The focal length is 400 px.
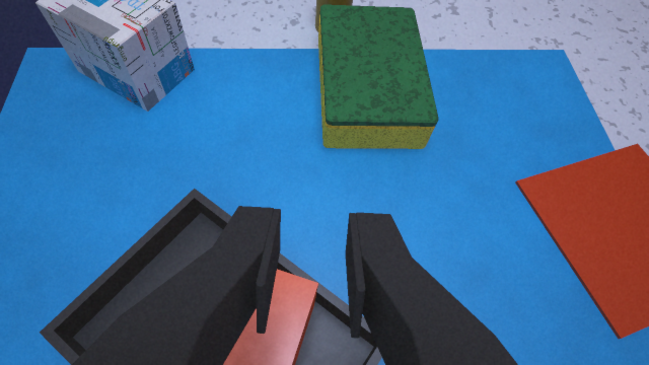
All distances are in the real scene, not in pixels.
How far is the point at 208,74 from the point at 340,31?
0.336 ft

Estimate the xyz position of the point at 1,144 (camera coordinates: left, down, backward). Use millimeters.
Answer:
(208, -24, -260)

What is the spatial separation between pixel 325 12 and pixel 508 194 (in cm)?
18.2

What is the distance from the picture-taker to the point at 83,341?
0.203 m

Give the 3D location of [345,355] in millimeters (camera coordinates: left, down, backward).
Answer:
(-11, 89, -208)

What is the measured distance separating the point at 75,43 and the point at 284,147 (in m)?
0.148

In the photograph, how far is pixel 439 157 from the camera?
0.278 meters

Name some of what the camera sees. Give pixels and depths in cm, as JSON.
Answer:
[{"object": "sponge", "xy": [373, 79], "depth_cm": 26.7}, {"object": "tile", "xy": [601, 229], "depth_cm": 25.6}, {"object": "box", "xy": [124, 45], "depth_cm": 23.4}]

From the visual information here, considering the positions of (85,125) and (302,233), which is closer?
(302,233)

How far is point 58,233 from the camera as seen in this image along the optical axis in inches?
9.17

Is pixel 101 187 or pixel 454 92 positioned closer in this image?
pixel 101 187

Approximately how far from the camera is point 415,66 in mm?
275

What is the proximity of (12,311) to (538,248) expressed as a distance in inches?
11.75

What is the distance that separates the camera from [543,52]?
339mm

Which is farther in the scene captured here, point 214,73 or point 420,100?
point 214,73

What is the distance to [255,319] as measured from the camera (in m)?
0.170

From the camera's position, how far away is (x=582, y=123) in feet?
0.993

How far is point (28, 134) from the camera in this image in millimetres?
265
